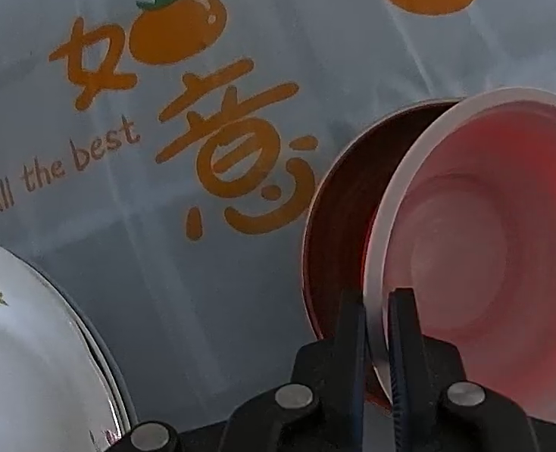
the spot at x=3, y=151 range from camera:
232 mm
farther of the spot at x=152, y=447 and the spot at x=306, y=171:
The spot at x=306, y=171
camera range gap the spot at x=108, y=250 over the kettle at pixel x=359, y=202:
Not in the image
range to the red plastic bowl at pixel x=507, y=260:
175 mm
